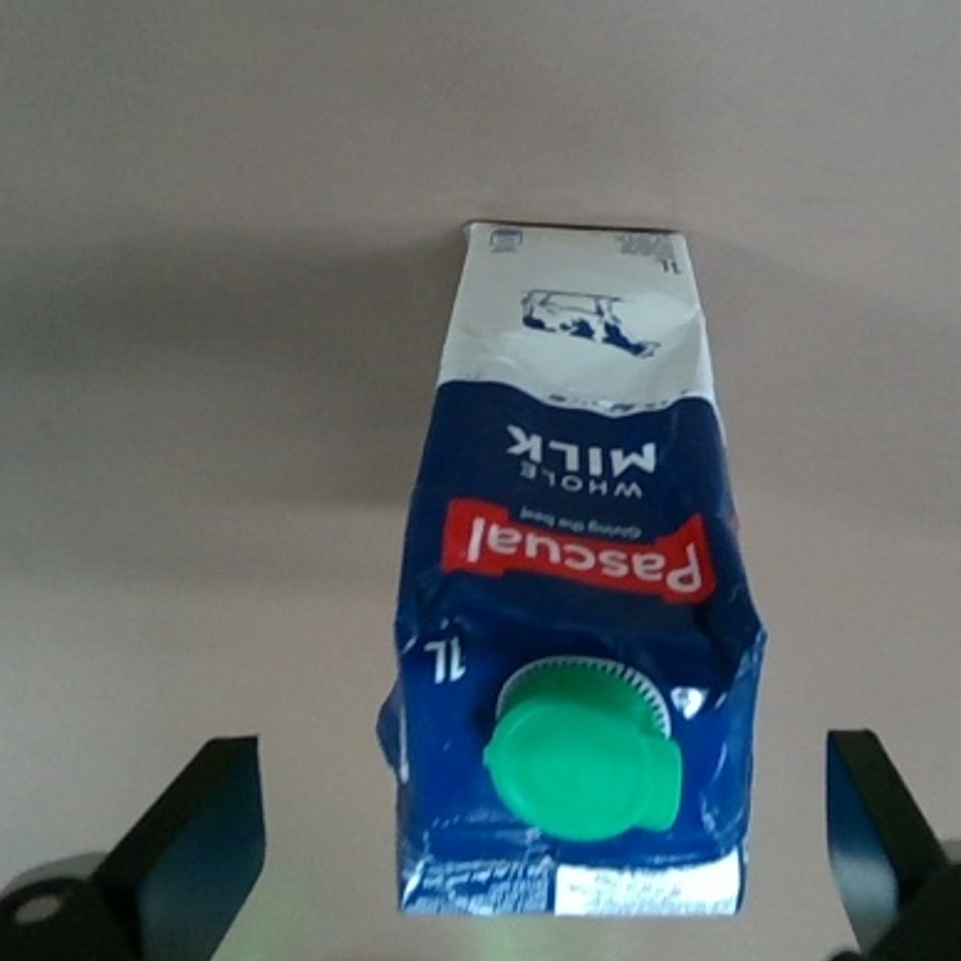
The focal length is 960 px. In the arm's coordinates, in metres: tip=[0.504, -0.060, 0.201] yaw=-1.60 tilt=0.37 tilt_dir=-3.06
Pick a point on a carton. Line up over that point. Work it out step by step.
Carton: pixel (570, 595)
Spot straight below the gripper: (544, 749)
Error right in the image ≈ 0.006 m
Error up in the image ≈ 0.015 m
Image right, in the arm's axes = (cos(yaw), sin(yaw)) = (cos(-1.60), sin(-1.60)) = (-0.029, -1.000)
Image up, in the arm's axes = (-sin(yaw), cos(yaw)) = (1.000, -0.029)
Move = error right * image right + error up * image up = 0.006 * (-0.029, -1.000) + 0.015 * (1.000, -0.029) = (0.015, -0.006) m
New position = tip + move = (0.504, -0.060) + (0.015, -0.006) = (0.519, -0.066) m
Length of the move = sqrt(0.015^2 + (-0.006)^2) = 0.016 m
Lined up before moving (within 0.02 m)? 0.016 < 0.02, so yes
